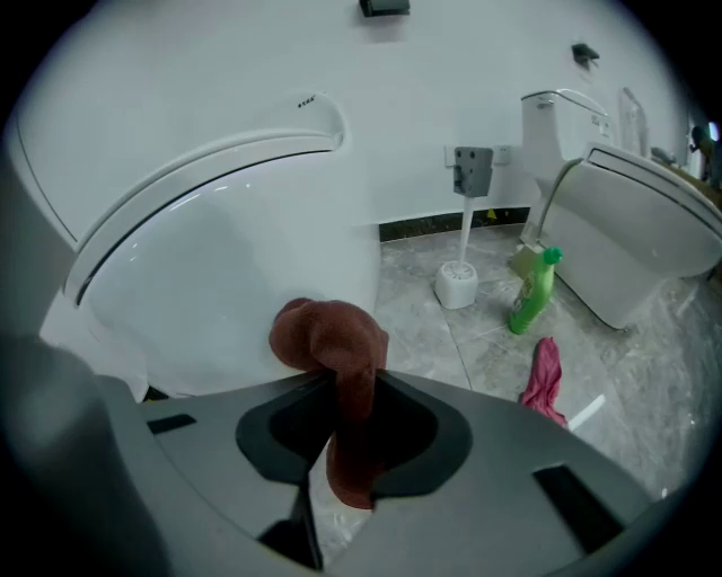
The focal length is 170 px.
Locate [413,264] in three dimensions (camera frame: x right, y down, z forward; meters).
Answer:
(0.202, -0.089, 0.640)

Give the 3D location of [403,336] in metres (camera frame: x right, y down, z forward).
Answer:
(0.109, 0.128, 0.425)

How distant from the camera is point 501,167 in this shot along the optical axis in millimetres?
551

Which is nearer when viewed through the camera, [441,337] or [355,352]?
[355,352]

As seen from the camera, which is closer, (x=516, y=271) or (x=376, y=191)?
(x=516, y=271)

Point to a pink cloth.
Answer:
(545, 378)

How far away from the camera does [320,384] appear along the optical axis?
0.079 m

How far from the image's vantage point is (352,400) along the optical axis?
0.275ft

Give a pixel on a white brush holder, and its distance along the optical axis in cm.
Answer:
(457, 281), 40.5 cm

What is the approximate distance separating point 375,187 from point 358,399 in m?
0.768

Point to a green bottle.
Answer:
[533, 291]

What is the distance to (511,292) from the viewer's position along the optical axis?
43.2 cm

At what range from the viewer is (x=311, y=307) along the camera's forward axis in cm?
10.0

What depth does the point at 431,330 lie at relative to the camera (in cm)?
41.7

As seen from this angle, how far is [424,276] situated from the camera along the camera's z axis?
22.61 inches

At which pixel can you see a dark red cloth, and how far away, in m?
(333, 339), 0.091 m

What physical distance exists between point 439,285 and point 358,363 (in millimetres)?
443

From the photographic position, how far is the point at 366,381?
8.4 centimetres

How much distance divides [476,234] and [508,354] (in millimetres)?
610

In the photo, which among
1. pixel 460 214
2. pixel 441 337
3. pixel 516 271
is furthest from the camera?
pixel 460 214
